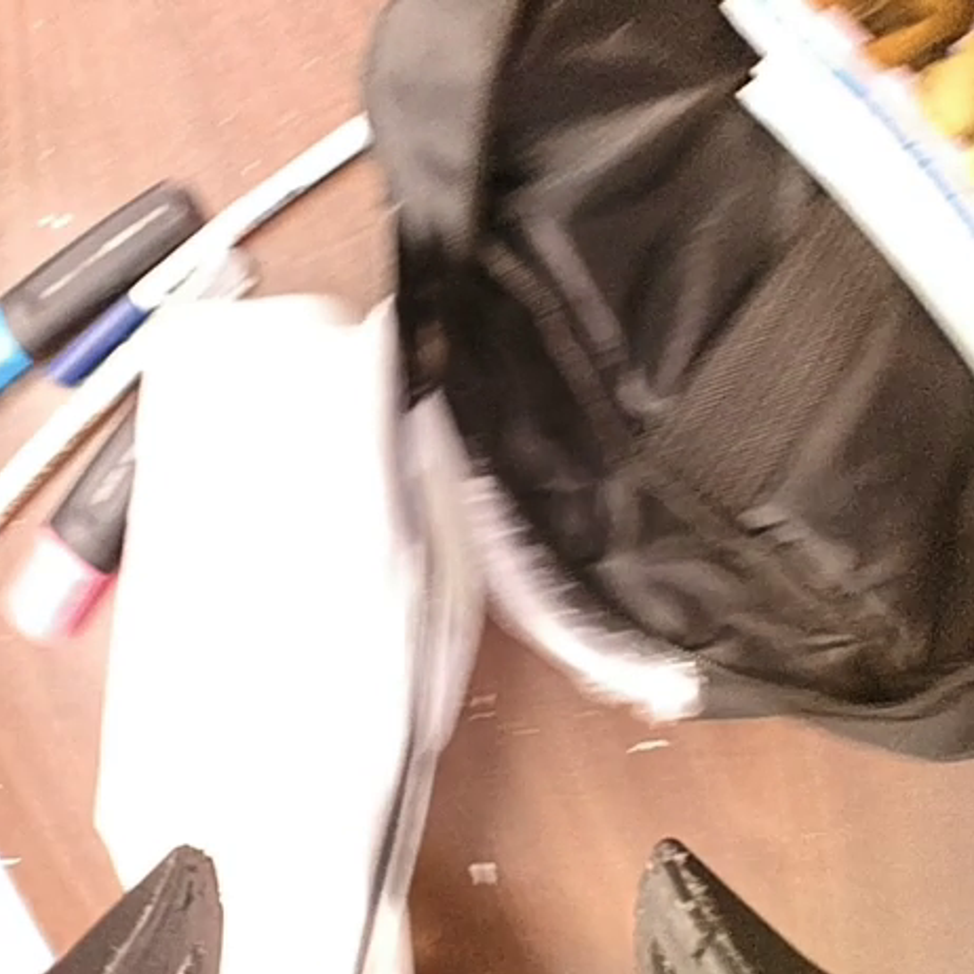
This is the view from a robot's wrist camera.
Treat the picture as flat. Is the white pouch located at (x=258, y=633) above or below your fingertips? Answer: above
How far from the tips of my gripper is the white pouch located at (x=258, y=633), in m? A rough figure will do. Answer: 0.05 m
